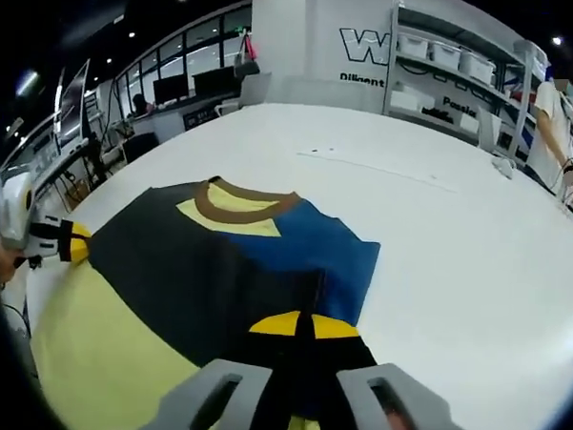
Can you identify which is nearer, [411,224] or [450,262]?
[450,262]

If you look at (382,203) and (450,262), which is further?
(382,203)

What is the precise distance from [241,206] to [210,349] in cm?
15.6

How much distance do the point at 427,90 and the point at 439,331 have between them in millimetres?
2621

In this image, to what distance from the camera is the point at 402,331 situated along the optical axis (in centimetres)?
11.0

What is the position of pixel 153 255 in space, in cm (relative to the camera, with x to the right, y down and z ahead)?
(-13.6, 4.0, 17.0)

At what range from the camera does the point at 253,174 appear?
297 millimetres

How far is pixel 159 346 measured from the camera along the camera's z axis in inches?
4.10

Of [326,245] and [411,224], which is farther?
[411,224]

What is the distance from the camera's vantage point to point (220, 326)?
0.395ft

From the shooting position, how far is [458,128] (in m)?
1.218

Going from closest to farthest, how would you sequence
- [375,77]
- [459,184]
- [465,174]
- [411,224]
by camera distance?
[411,224]
[459,184]
[465,174]
[375,77]

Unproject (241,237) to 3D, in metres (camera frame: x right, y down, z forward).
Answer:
(-0.043, 0.022, 0.188)

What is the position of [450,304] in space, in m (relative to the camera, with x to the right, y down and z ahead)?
(0.139, 0.076, 0.116)

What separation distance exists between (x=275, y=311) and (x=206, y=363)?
62 mm

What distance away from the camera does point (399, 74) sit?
5.328 feet

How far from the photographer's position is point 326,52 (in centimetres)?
180.4

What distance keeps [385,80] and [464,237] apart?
2.439 metres

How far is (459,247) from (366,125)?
0.510m

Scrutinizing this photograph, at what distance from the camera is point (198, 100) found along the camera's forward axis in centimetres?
180.4

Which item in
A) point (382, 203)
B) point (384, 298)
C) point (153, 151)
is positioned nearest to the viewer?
point (384, 298)

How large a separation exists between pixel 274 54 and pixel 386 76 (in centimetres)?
134.6

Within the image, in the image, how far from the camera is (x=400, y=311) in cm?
12.2
